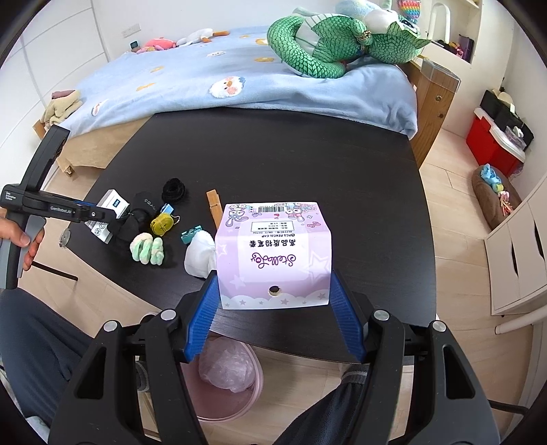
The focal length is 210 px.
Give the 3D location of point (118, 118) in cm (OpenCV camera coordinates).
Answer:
(-46.8, -31.3, 45.2)

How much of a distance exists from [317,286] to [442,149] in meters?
1.342

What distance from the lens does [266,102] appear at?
373 millimetres

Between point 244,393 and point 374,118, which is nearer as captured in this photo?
point 374,118

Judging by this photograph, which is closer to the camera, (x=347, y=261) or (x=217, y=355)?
(x=347, y=261)

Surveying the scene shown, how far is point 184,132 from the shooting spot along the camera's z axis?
1.173ft

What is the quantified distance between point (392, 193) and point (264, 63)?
55.1cm

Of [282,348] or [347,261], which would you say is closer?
[282,348]

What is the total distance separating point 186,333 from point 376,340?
0.237ft

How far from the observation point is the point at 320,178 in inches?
10.73

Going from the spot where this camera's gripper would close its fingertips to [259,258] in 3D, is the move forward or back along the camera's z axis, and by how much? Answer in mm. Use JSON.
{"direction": "back", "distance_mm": 19}

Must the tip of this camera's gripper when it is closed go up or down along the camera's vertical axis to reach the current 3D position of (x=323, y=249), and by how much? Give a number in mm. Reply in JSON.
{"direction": "up", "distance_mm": 22}

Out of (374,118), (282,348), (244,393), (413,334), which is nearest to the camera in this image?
(413,334)

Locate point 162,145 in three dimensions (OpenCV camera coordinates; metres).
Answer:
(-0.211, -0.146, 0.343)

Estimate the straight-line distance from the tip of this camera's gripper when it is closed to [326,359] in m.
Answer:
0.106

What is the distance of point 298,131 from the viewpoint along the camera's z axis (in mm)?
333

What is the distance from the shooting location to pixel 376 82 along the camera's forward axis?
32.6 cm

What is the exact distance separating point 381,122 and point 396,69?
0.169 metres

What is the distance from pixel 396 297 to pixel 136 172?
1.399 ft

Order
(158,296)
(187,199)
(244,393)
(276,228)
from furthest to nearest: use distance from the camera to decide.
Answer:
(244,393), (187,199), (158,296), (276,228)

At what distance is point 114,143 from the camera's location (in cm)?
55.5

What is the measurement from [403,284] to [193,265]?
0.220 meters

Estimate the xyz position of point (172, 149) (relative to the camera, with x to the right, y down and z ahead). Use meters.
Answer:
(-0.180, -0.130, 0.331)

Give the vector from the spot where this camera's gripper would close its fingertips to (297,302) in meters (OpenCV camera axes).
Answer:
(0.013, 0.010, -0.015)

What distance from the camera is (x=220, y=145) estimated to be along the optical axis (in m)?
0.323

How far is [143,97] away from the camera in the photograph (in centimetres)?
42.1

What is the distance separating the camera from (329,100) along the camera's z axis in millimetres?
340
